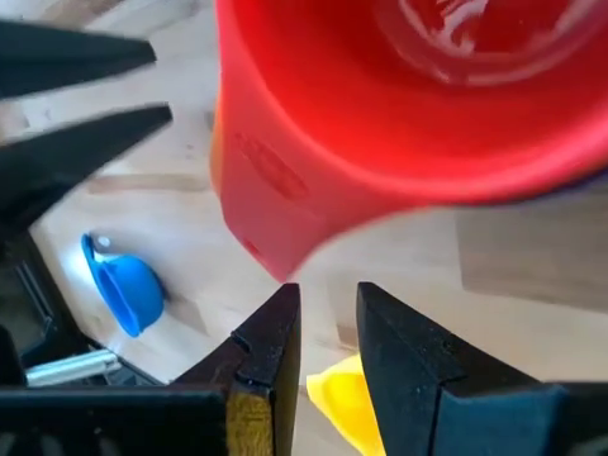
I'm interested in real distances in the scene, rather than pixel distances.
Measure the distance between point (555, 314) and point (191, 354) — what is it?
28.2 centimetres

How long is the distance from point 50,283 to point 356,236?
20.87 inches

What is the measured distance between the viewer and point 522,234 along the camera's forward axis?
5.00 inches

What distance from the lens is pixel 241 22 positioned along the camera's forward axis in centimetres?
8.0

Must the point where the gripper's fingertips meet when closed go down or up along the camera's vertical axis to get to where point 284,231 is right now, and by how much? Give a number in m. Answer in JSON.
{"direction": "up", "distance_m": 0.018}

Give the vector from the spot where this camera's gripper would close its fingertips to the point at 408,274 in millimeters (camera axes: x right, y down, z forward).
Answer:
(33, -1, 52)

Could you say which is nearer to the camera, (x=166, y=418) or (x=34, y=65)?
(x=166, y=418)

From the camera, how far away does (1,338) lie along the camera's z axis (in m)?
0.146

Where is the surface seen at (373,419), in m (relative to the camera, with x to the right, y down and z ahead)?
(0.032, 0.090, 0.191)

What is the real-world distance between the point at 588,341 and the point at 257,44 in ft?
0.427

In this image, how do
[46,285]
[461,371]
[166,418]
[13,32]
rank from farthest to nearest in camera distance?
[46,285], [13,32], [461,371], [166,418]

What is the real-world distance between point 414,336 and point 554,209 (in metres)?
0.072

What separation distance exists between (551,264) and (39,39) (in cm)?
16.2

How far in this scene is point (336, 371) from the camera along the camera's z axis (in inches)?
7.19

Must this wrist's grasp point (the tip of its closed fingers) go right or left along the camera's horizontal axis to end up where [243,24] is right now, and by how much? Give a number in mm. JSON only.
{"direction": "left", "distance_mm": 19}

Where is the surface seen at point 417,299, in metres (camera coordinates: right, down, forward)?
(0.045, 0.029, 0.164)

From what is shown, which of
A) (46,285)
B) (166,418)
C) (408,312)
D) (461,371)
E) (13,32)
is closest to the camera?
(166,418)

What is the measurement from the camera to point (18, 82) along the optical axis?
122mm

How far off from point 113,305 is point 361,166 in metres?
0.303

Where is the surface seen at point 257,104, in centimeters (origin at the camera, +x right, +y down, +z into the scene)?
(-1.0, -2.5, 8.4)

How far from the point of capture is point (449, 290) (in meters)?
0.153

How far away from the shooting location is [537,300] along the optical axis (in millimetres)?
133

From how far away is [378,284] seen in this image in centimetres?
17.3

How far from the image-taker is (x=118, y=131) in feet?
0.389

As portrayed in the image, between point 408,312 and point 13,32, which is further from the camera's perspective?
point 13,32

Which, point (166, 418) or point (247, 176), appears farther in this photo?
point (247, 176)

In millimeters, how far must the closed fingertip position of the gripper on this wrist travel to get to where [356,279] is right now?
73
